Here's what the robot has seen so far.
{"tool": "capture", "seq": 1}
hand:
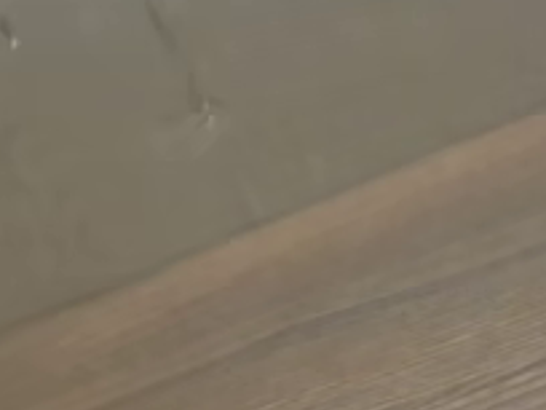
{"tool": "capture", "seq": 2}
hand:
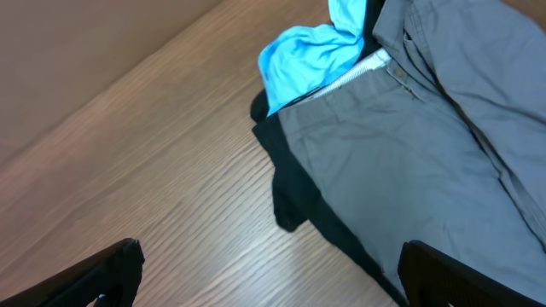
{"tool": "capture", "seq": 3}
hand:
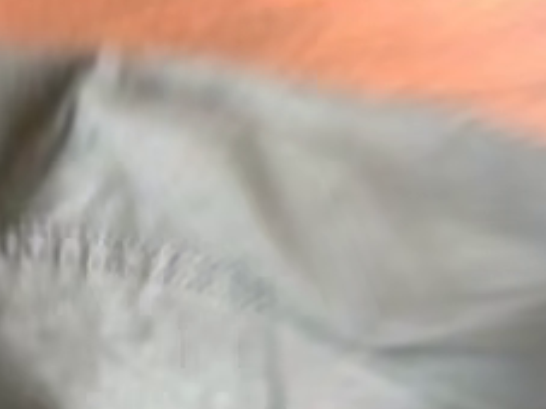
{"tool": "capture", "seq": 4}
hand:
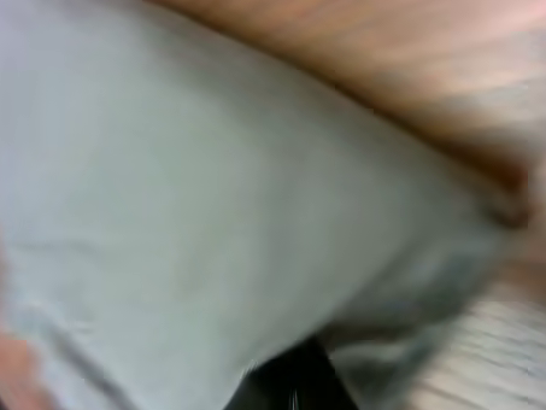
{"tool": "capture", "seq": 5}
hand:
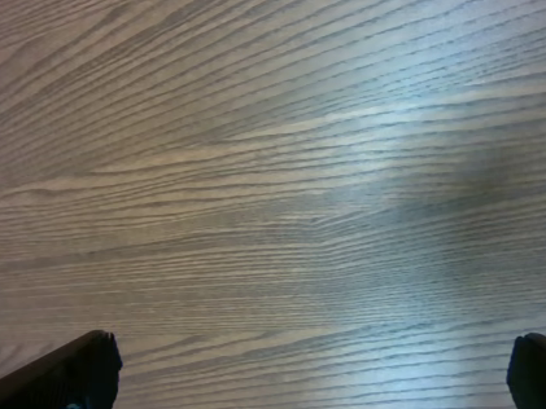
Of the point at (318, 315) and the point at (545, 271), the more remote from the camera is the point at (318, 315).
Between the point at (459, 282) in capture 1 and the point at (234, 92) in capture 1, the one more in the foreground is the point at (459, 282) in capture 1.
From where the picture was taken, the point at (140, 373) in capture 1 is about 53.6 cm away.
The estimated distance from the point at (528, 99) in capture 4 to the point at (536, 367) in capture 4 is 6.3 cm.
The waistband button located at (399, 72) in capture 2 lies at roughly 39.4 cm from the camera.
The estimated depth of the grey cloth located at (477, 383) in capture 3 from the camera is 19.7 cm.
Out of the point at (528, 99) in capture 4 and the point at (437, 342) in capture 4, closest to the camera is the point at (528, 99) in capture 4.
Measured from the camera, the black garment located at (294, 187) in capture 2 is 38.1 cm away.
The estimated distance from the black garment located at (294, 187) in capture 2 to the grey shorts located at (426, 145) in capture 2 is 18.3 cm.
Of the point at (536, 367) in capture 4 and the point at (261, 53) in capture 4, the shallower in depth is the point at (536, 367) in capture 4.
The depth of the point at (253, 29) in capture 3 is 23.8 cm.
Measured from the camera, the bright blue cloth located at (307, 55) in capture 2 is 43.6 cm away.
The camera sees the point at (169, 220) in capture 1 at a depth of 65.0 cm.
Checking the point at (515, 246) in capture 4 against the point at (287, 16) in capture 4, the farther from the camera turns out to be the point at (287, 16) in capture 4.
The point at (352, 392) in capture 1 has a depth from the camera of 42.6 cm.
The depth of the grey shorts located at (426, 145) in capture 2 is 36.2 cm.
